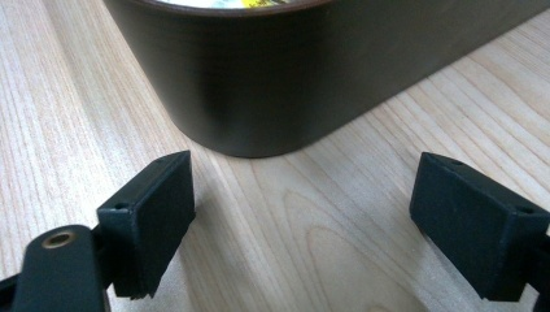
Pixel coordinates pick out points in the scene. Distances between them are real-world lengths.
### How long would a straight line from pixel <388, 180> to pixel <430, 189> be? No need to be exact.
approximately 1 inch

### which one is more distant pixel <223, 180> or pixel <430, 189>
pixel <223, 180>

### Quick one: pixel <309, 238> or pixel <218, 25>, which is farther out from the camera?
pixel <309, 238>

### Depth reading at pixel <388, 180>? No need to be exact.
approximately 4 inches

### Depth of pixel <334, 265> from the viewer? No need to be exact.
approximately 4 inches

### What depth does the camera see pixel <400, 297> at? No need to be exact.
approximately 3 inches

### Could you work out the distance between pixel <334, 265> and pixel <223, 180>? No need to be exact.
approximately 2 inches

